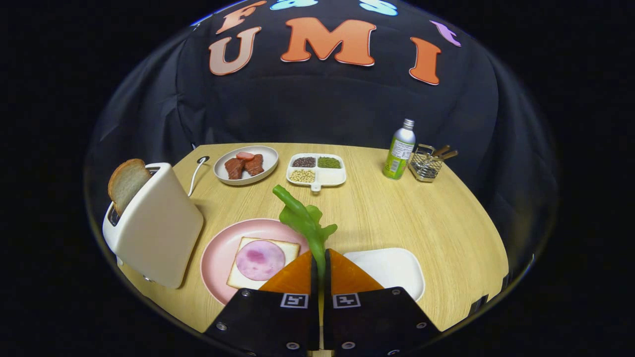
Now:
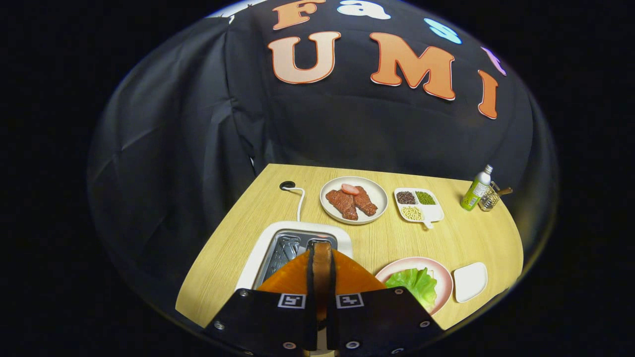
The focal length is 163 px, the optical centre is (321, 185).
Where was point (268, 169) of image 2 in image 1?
[196, 149]
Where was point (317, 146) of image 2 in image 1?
[242, 126]
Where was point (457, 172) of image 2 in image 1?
hidden
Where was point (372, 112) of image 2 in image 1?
[285, 88]
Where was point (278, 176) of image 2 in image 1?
[200, 153]
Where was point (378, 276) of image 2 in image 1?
[231, 231]
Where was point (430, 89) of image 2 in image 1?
[342, 58]
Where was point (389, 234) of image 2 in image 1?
[266, 196]
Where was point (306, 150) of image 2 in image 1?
[235, 132]
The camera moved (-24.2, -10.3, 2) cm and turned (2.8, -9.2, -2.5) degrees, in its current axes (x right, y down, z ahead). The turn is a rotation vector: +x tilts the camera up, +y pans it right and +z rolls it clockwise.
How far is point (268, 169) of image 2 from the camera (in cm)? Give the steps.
Same point in image 1: (196, 149)
Lens distortion: too large to triangulate
Depth by eye ≈ 61.5 cm
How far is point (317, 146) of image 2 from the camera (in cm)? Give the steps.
Same point in image 1: (242, 126)
Lens distortion: too large to triangulate
Depth by eye ≈ 74.2 cm
